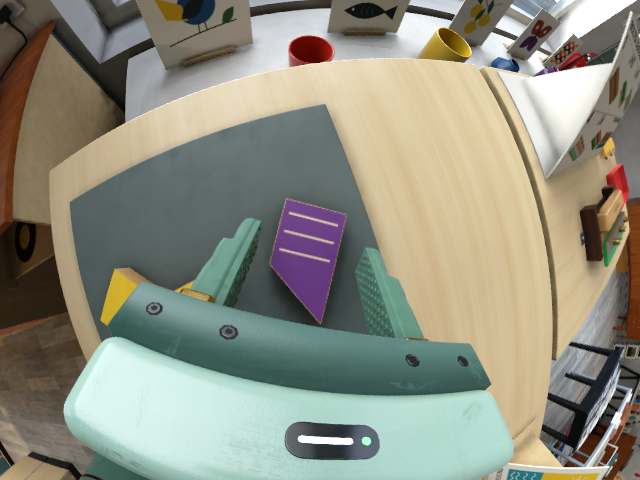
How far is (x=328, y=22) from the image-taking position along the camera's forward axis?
54.3 cm

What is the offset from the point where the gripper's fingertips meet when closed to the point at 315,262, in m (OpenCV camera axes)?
(0.003, 0.011, 0.021)

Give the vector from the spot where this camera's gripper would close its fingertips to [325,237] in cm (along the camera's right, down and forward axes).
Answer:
(1.0, -0.7, 2.3)

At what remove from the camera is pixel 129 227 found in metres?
0.173

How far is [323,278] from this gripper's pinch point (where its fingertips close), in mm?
32

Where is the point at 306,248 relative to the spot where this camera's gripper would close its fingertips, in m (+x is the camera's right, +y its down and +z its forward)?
(-0.004, 0.001, 0.021)

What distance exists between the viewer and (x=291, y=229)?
0.172 meters

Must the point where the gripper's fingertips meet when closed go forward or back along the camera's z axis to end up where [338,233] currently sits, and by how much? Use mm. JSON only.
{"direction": "forward", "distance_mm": 25}

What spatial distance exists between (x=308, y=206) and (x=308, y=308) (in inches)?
2.84

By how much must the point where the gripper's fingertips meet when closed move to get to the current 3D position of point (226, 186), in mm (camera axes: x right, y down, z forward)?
(-70, -48, 37)

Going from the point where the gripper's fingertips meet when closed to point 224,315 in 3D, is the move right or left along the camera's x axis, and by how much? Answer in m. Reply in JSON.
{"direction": "left", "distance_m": 0.019}

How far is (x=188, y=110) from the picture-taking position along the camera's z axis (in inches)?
7.63

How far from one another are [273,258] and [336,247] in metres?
0.045

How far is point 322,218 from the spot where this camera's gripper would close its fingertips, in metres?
0.032

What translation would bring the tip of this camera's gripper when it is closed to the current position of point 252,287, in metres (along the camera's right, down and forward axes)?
(-0.047, 0.032, 0.036)

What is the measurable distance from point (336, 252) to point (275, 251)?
0.043 m

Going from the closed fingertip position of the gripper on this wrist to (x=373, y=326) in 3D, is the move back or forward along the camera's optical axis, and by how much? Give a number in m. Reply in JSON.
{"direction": "back", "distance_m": 0.044}

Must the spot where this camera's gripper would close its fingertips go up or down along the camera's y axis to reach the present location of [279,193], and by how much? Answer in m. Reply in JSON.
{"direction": "up", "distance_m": 0.042}

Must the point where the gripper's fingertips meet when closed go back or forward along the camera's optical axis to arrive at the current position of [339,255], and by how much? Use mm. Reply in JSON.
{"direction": "forward", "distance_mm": 48}

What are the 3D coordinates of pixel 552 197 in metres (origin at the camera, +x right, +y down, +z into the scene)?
(0.371, -0.068, 0.271)
